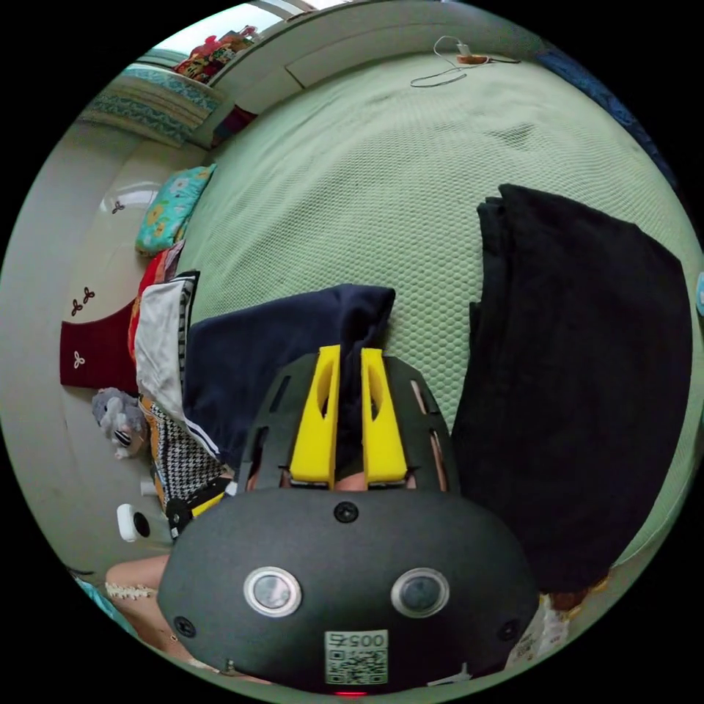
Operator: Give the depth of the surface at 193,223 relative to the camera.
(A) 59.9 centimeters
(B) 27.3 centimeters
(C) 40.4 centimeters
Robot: A
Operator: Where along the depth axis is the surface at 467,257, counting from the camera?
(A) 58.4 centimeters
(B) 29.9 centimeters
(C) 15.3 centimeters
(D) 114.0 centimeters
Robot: C
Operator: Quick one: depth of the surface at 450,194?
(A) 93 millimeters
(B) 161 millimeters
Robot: B
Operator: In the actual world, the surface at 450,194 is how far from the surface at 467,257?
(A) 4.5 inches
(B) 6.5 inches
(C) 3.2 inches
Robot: C
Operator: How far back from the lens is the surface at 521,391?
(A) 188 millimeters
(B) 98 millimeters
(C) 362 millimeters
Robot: B
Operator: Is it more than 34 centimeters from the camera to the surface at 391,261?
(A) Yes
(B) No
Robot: B
